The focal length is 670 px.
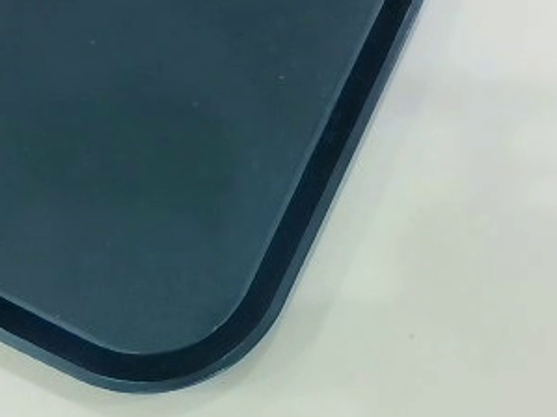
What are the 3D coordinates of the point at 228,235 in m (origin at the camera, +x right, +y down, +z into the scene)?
(-0.020, 0.011, 0.270)

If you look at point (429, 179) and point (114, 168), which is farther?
point (429, 179)

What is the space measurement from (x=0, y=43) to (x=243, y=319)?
0.156m

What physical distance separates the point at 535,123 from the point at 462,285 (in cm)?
8.7

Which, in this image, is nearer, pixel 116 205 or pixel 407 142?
pixel 116 205

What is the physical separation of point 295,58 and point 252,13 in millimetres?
27

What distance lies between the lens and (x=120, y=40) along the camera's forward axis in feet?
0.900

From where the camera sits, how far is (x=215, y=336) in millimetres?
263

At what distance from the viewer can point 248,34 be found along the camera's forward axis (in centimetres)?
28.4

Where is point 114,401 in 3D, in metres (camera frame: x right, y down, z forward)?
(-0.066, 0.077, 0.256)

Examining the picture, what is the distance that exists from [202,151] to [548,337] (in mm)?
177

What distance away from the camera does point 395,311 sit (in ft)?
0.918

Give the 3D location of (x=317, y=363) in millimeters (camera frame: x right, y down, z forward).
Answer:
(16, 64, 271)

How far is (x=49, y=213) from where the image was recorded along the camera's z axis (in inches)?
10.22

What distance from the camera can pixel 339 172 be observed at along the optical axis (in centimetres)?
27.5

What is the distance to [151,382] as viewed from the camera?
0.821 feet

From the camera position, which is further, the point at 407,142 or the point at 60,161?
the point at 407,142

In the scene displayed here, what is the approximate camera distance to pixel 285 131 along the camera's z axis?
0.920ft

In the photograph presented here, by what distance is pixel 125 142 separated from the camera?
26.9 centimetres

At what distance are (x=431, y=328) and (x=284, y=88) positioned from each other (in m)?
0.120

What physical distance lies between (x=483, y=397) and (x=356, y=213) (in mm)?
100
